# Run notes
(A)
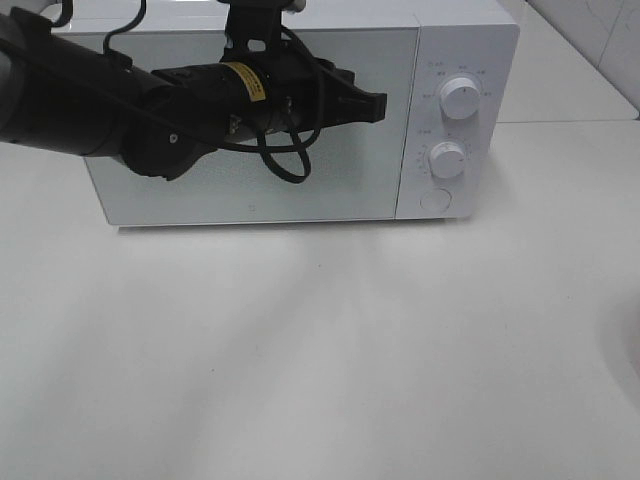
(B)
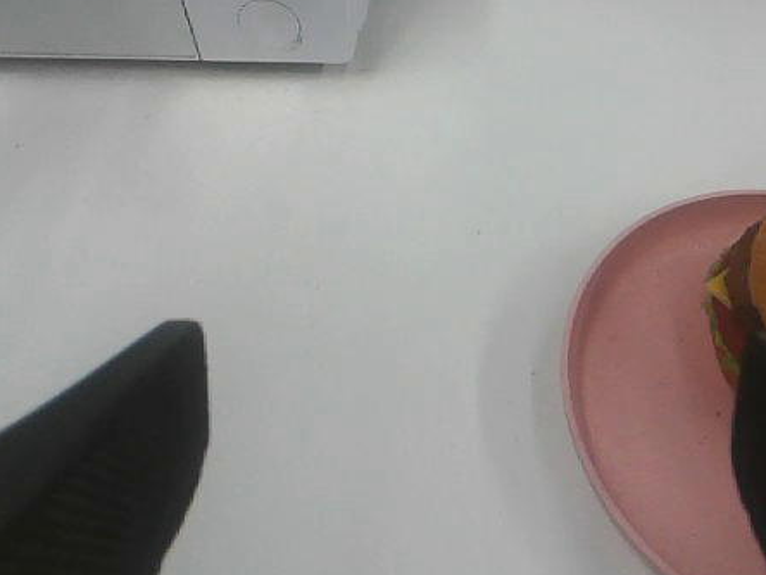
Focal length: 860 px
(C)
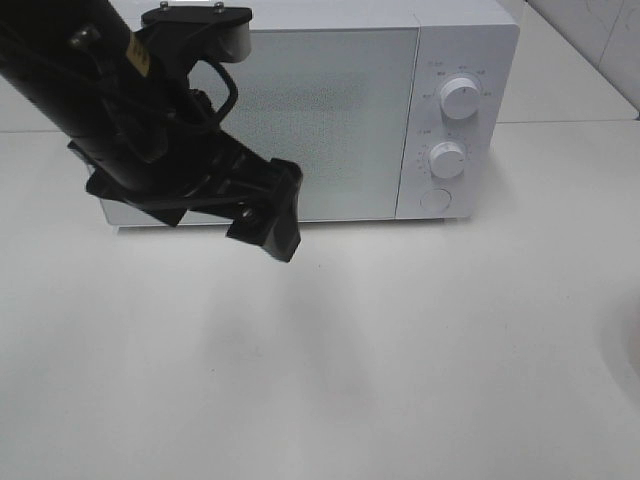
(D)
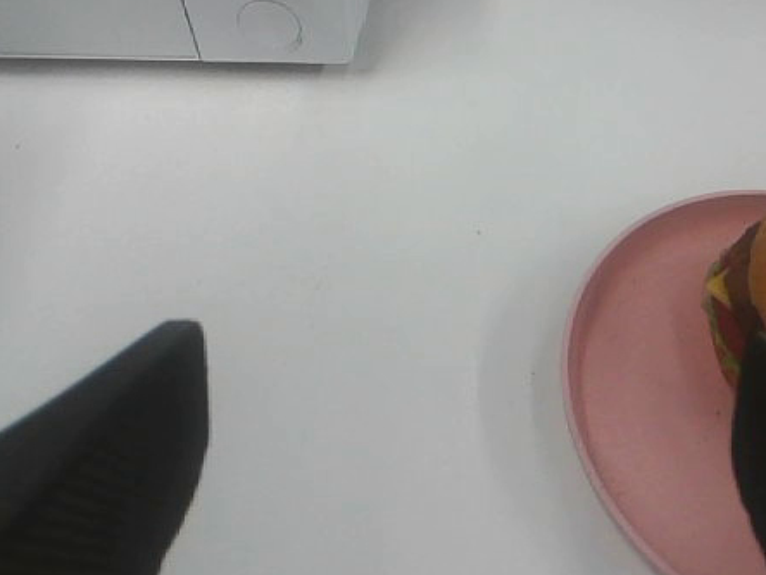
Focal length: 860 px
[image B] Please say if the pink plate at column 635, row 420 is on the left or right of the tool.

right

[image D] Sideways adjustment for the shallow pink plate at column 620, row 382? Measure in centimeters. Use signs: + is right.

6.4

